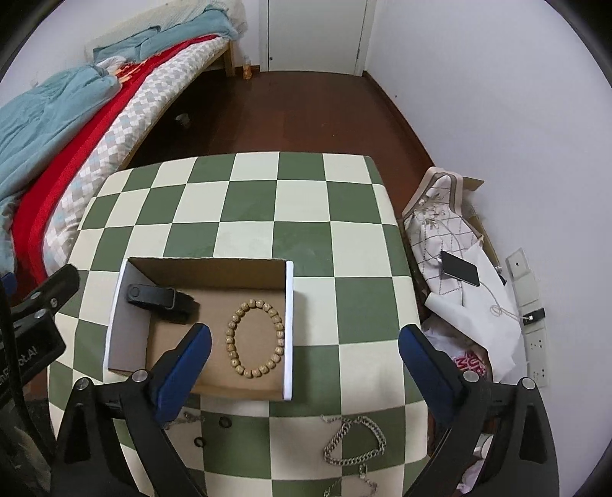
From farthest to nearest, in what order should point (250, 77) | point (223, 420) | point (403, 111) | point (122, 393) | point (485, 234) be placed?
1. point (250, 77)
2. point (403, 111)
3. point (485, 234)
4. point (223, 420)
5. point (122, 393)

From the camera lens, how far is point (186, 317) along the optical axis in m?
0.239

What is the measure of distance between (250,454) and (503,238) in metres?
0.880

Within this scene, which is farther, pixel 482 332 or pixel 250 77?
pixel 250 77

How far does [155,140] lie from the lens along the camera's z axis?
1096mm

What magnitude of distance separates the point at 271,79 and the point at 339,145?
3.600 feet

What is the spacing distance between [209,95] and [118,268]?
173.8cm

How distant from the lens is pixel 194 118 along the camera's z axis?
120.3cm

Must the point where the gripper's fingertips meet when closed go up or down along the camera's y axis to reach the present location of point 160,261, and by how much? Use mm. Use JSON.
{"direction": "up", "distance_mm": 35}

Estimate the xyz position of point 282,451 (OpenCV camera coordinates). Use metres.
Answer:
(-0.023, 0.202, 0.187)

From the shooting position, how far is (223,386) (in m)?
0.216

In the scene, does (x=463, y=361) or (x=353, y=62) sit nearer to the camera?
(x=463, y=361)

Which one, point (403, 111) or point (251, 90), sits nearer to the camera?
point (403, 111)

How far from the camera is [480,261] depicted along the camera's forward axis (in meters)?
0.599

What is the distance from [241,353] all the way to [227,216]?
0.184m

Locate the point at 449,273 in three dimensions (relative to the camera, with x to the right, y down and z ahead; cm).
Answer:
(39.4, 3.8, 55.7)

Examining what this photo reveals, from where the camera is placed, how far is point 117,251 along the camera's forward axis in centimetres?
27.8

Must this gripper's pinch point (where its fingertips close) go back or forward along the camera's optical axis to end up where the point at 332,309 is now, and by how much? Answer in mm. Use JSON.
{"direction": "forward", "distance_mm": 135}

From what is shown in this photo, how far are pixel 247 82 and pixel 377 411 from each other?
7.035 ft

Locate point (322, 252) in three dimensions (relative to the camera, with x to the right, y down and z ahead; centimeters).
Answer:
(2.3, -0.9, 29.7)

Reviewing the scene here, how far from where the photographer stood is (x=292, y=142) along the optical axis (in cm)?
108.8

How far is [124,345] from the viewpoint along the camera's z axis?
0.180 meters

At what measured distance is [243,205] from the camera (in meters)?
0.324

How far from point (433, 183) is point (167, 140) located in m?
1.373

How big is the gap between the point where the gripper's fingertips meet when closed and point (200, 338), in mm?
59

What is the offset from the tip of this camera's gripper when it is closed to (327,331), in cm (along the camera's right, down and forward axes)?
(2.5, 4.3, 12.3)

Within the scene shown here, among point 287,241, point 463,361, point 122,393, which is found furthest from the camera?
point 463,361
